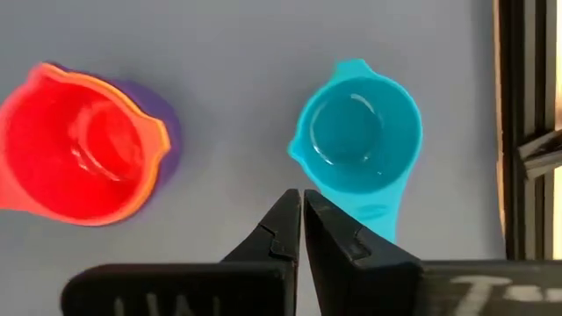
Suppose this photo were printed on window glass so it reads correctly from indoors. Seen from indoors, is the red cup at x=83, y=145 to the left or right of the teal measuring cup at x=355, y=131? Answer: left
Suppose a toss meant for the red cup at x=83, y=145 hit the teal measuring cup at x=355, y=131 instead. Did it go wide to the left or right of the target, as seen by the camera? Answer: right
